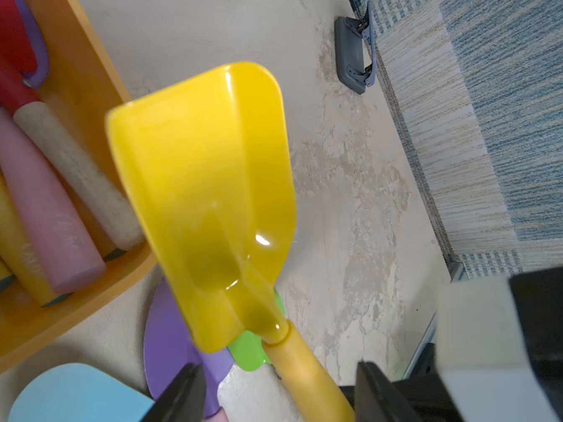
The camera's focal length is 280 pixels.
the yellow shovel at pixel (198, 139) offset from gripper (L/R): 27 millimetres to the left
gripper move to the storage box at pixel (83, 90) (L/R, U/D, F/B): 123 millimetres to the left; 74 millimetres up; 129 millimetres forward
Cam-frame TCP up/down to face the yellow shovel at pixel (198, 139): Up
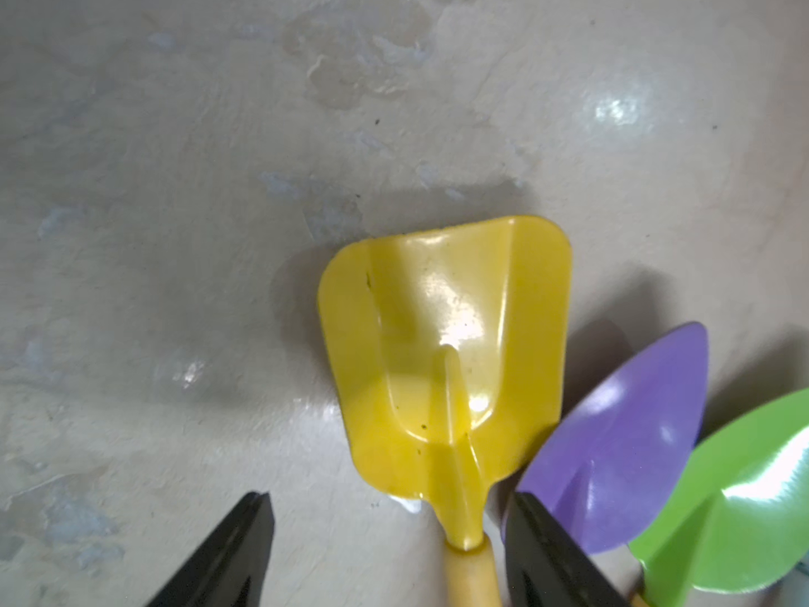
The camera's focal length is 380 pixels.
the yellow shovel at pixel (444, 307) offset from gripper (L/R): 16 millimetres to the right
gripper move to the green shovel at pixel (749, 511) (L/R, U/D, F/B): 150 millimetres to the right; 57 millimetres down; 40 millimetres forward
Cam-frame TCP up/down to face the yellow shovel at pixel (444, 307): Up
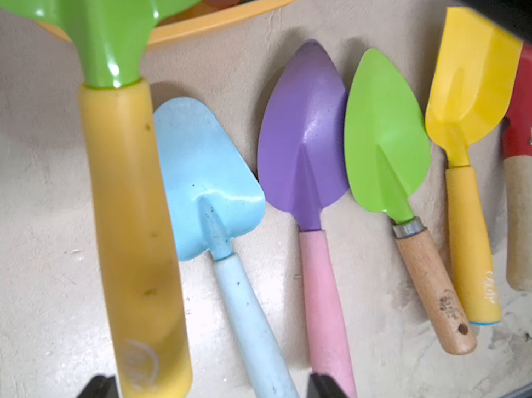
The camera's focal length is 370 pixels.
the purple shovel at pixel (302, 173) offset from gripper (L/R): 58 millimetres to the right
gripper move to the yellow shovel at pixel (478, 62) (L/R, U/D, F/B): 178 millimetres to the right; 46 millimetres up; 193 millimetres forward
